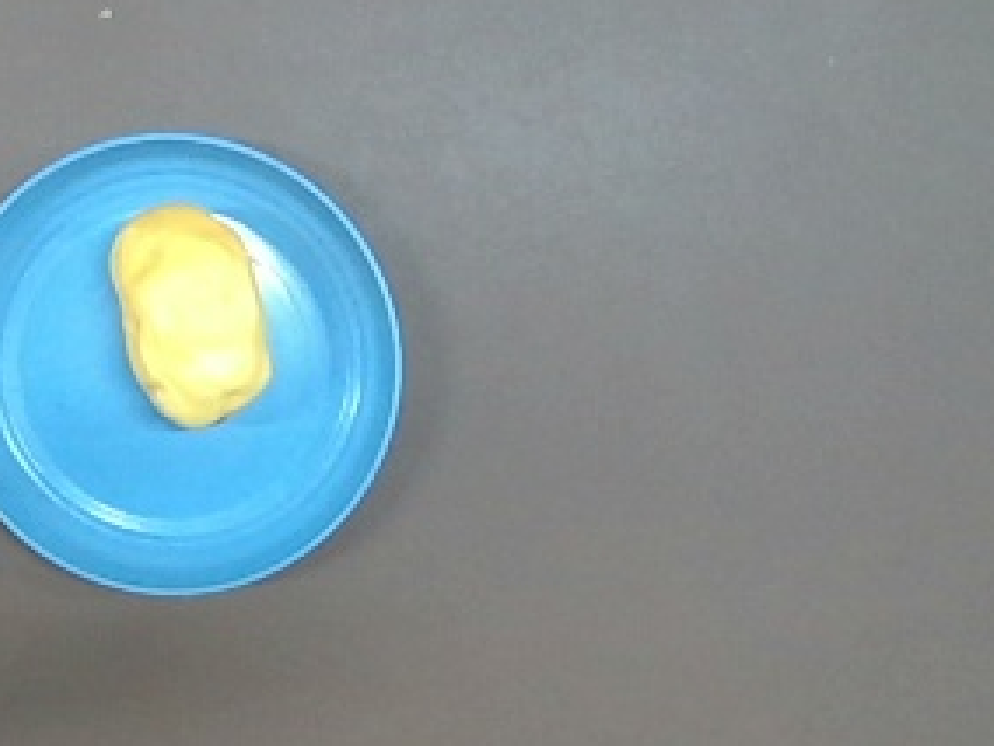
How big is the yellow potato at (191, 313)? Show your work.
Real size ≈ 8.9 cm
Edges: (170, 208), (213, 421)
Size in the image = √((213 − 170)² + (421 − 208)²) = 217 px
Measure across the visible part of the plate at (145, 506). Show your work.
Real size ≈ 19.8 cm
Edges: (171, 134), (171, 593)
Size in the image = 593 − 134 = 459 px
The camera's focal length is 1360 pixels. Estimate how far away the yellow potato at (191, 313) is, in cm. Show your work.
Depth = focal length × real size / size in the image = 1360 × 8.9 / 217 = 55.8 cm
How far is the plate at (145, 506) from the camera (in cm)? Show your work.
Depth = focal length × real size / size in the image = 1360 × 19.8 / 459 = 58.7 cm
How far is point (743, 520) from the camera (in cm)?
62.0
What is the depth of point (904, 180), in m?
0.596
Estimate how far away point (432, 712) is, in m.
0.632
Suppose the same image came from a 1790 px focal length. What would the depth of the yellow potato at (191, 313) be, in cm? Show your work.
Depth = focal length × real size / size in the image = 1790 × 8.9 / 217 = 73.4 cm
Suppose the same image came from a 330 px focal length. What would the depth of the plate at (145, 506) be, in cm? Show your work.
Depth = focal length × real size / size in the image = 330 × 19.8 / 459 = 14.2 cm
